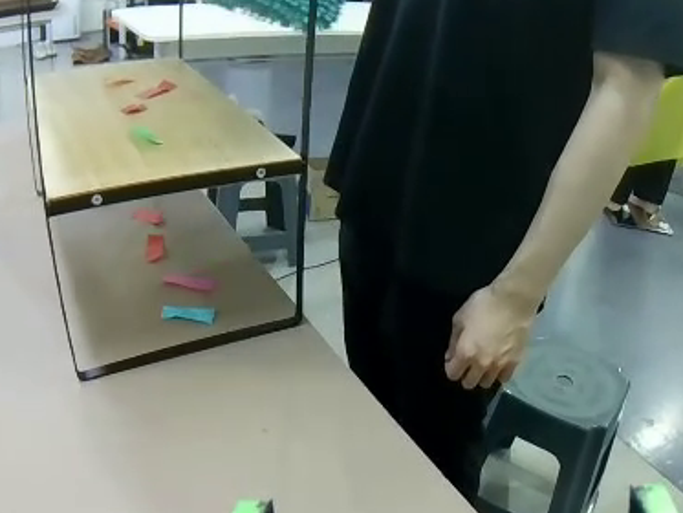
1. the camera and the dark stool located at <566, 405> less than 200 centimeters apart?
Yes
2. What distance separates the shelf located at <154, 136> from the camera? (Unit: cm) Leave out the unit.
55.6
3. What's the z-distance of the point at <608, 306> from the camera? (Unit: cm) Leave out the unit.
235.3
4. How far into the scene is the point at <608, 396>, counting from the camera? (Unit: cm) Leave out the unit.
121.4
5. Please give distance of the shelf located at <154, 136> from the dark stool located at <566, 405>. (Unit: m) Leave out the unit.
0.946
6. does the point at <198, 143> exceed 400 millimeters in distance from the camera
Yes
